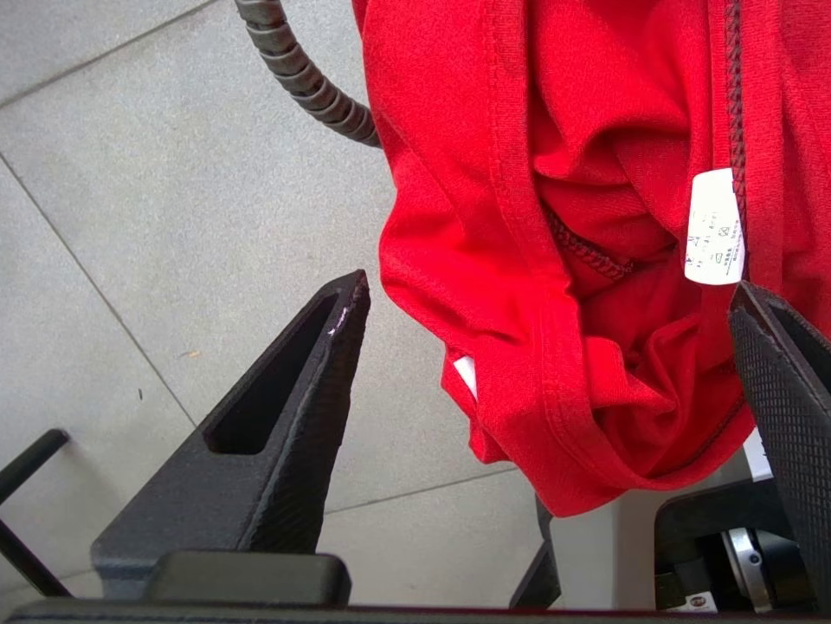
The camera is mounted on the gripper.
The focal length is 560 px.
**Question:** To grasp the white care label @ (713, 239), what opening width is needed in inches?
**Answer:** 0.5

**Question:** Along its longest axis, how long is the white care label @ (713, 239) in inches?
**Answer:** 1.1

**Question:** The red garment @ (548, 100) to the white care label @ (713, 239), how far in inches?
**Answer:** 2.1

